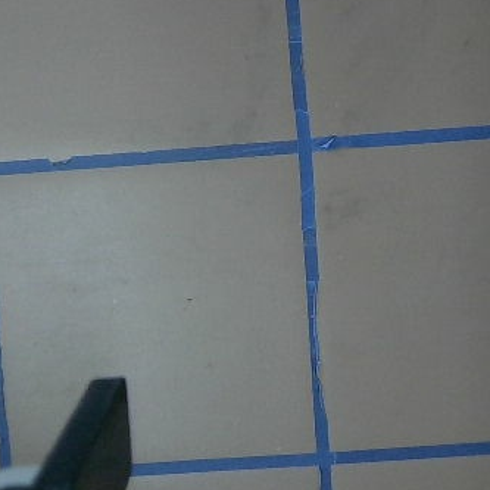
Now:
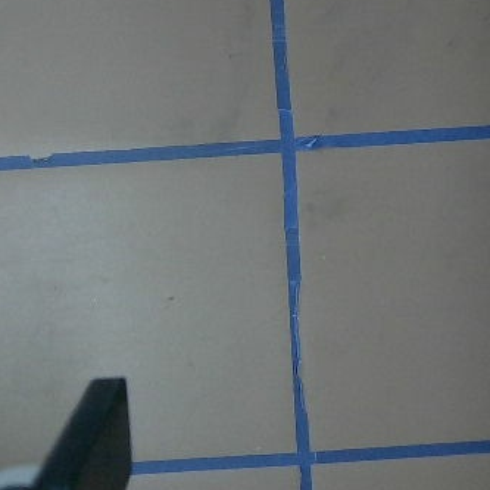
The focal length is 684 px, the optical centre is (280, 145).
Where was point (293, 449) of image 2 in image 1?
[313, 450]
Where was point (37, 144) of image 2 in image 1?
[56, 148]
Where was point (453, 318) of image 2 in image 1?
[473, 318]
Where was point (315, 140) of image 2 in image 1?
[332, 141]
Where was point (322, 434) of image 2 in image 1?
[343, 435]
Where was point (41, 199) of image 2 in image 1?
[61, 202]
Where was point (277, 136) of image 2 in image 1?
[294, 137]
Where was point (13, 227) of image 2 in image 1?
[34, 229]
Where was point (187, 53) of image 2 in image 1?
[204, 55]
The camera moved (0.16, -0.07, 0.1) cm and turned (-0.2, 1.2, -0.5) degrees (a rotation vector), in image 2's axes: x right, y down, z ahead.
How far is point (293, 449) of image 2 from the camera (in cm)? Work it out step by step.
In image 1: (313, 450)
Lens distortion: small
With the camera's turn undone = (313, 450) rotated by (0.2, -1.2, 0.5) degrees = (296, 447)
Disparity in x = 296 - 293 = 3 px, too small to triangulate
Depth ≈ 51.2 cm
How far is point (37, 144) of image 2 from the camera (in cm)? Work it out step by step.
In image 1: (56, 148)
Lens distortion: small
With the camera's turn undone = (56, 148) rotated by (0.2, -1.2, 0.5) degrees = (40, 144)
Disparity in x = 40 - 37 = 3 px, too small to triangulate
Depth ≈ 50.2 cm
